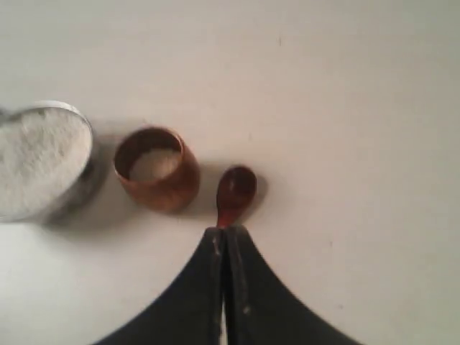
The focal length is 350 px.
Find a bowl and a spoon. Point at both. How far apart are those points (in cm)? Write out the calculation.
Bowl: pixel (169, 193), depth ≈ 31.9 cm
Spoon: pixel (237, 188), depth ≈ 36.1 cm
Difference across the image ≈ 6.2 cm
Depth difference = 36.1 − 31.9 = 4.2 cm
Distance = √(difference across the image² + depth difference²) = √(6.2² + 4.2²) = 7.5 cm
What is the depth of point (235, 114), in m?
0.43
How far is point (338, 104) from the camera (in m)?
0.42
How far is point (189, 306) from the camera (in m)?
0.07
